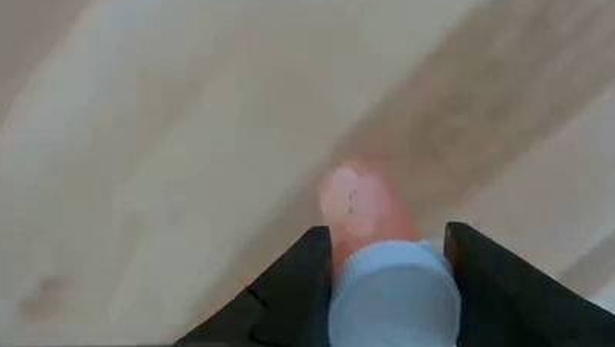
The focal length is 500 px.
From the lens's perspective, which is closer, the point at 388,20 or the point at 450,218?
the point at 388,20

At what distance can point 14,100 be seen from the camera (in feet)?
0.573

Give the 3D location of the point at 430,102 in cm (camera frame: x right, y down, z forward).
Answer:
(3.9, -2.3, 15.6)

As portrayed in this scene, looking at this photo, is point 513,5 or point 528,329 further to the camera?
point 513,5

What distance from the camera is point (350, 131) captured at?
164 millimetres

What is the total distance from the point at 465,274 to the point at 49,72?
0.150m

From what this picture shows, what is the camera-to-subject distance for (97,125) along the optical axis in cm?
17.4

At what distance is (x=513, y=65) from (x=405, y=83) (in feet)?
0.109

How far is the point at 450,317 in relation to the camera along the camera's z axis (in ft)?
0.283

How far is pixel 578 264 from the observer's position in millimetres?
168

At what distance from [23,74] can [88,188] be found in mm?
44

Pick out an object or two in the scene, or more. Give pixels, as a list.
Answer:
- small pink bottle [364, 211]

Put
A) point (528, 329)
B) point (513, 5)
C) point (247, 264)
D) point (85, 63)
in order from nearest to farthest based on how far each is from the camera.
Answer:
point (528, 329) < point (513, 5) < point (85, 63) < point (247, 264)

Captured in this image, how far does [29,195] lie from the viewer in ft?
0.619

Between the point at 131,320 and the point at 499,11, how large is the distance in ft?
0.586

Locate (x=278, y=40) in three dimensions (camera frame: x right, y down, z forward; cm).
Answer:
(-0.9, -4.2, 15.6)

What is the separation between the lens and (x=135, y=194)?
0.601 feet

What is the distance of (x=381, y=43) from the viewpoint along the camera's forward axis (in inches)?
5.98
